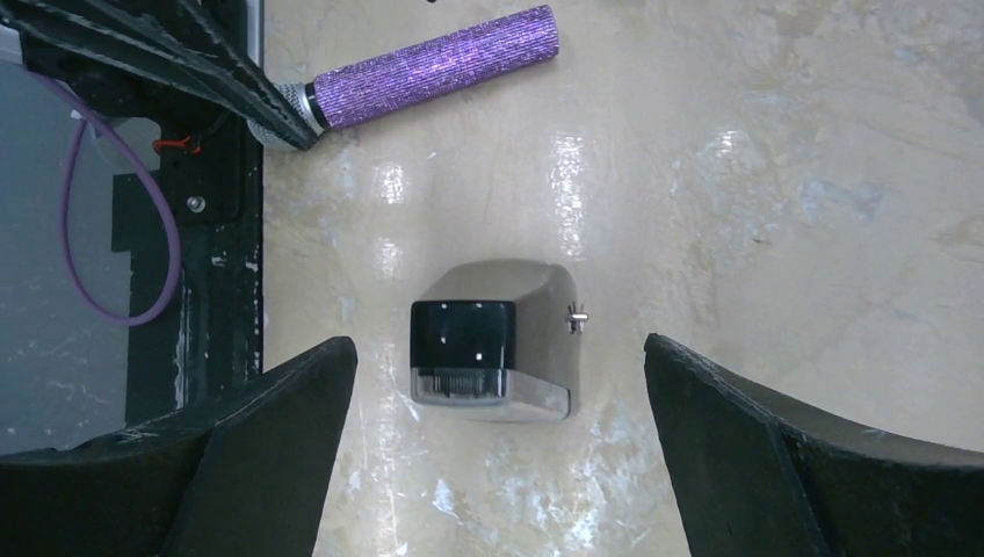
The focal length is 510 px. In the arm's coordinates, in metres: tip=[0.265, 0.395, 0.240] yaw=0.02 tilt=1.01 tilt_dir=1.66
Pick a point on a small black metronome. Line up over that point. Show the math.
Small black metronome: pixel (493, 344)
Where the gripper would land: (504, 376)
Error right in the image ~ -0.004 m
Error up in the image ~ 0.011 m
Image right, in the arm's axes = (cos(yaw), sin(yaw)) = (cos(0.02), sin(0.02)) = (1.000, 0.020)
Image up, in the arm's axes = (-sin(yaw), cos(yaw)) = (-0.020, 1.000)
Move = error right * image right + error up * image up = -0.004 * (1.000, 0.020) + 0.011 * (-0.020, 1.000) = (-0.004, 0.011) m
New position = tip + move = (0.265, 0.395) + (-0.004, 0.011) = (0.261, 0.406) m
Length of the move = sqrt((-0.004)**2 + 0.011**2) = 0.012 m
Lined up to begin with (within 0.02 m)? 0.012 < 0.02, so yes
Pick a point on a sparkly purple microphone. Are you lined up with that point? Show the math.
Sparkly purple microphone: pixel (435, 65)
Where the gripper would land: (504, 376)
Error right in the image ~ -0.066 m
Error up in the image ~ 0.224 m
Image right, in the arm's axes = (cos(yaw), sin(yaw)) = (cos(0.02), sin(0.02)) = (1.000, 0.020)
Image up, in the arm's axes = (-sin(yaw), cos(yaw)) = (-0.020, 1.000)
Move = error right * image right + error up * image up = -0.066 * (1.000, 0.020) + 0.224 * (-0.020, 1.000) = (-0.070, 0.223) m
New position = tip + move = (0.265, 0.395) + (-0.070, 0.223) = (0.195, 0.618) m
Length of the move = sqrt((-0.070)**2 + 0.223**2) = 0.234 m
Lined up (within 0.02 m)? 0.234 >= 0.02, so no
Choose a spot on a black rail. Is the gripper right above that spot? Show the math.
Black rail: pixel (221, 233)
Where the gripper would land: (504, 376)
Error right in the image ~ -0.251 m
Error up in the image ~ 0.116 m
Image right, in the arm's axes = (cos(yaw), sin(yaw)) = (cos(0.02), sin(0.02)) = (1.000, 0.020)
Image up, in the arm's axes = (-sin(yaw), cos(yaw)) = (-0.020, 1.000)
Move = error right * image right + error up * image up = -0.251 * (1.000, 0.020) + 0.116 * (-0.020, 1.000) = (-0.253, 0.111) m
New position = tip + move = (0.265, 0.395) + (-0.253, 0.111) = (0.012, 0.506) m
Length of the move = sqrt((-0.253)**2 + 0.111**2) = 0.276 m
Lined up (within 0.02 m)? 0.276 >= 0.02, so no
